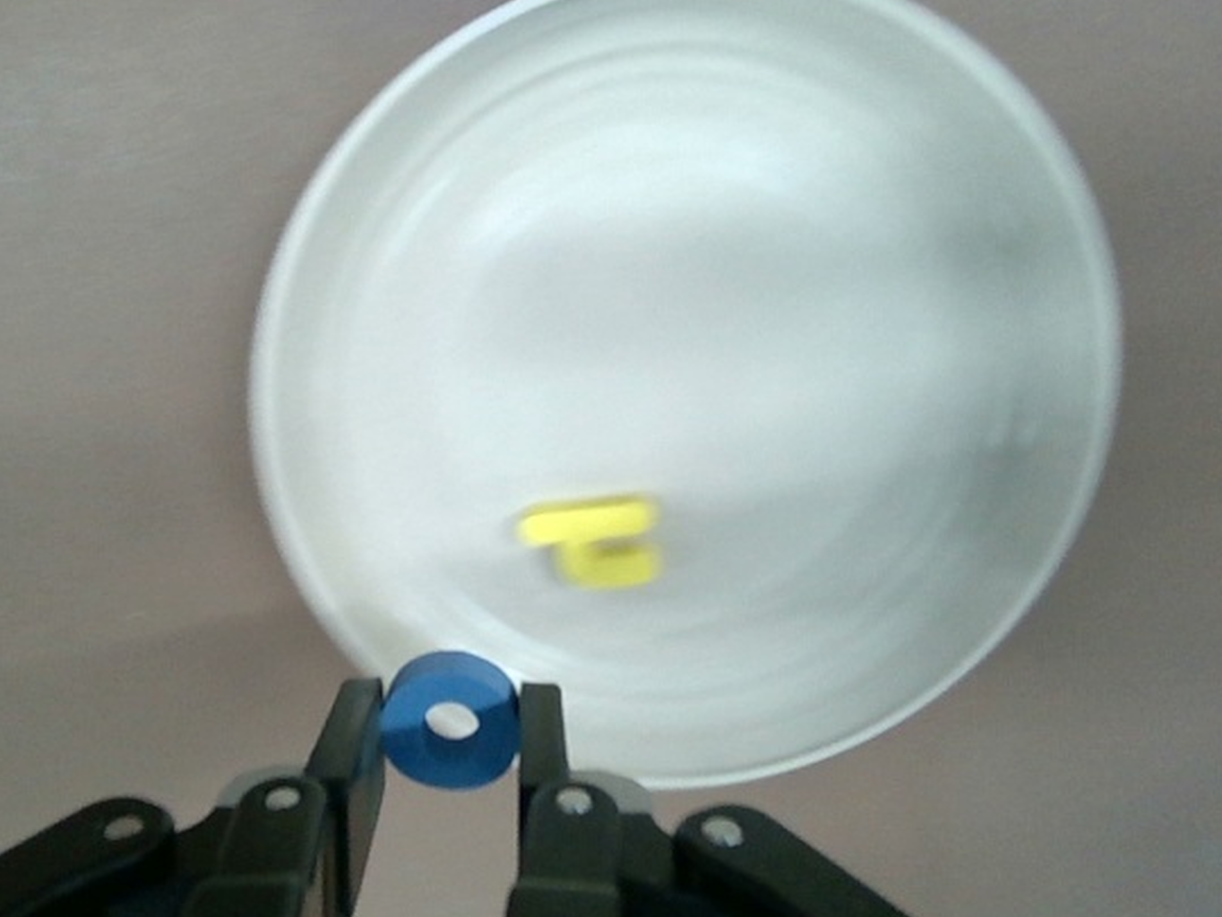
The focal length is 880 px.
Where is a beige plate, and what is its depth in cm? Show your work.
Pixel: (799, 209)
Endpoints: (307, 191), (1078, 529)
Apparent size = √((1078 − 307)² + (529 − 191)²) = 842 px
Physical size ≈ 19.7 cm
Depth = focal length × physical size / apparent size = 880 × 19.7 / 842 = 20.6 cm
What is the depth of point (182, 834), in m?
0.117
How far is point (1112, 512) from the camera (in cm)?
23.8
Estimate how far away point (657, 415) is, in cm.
22.6
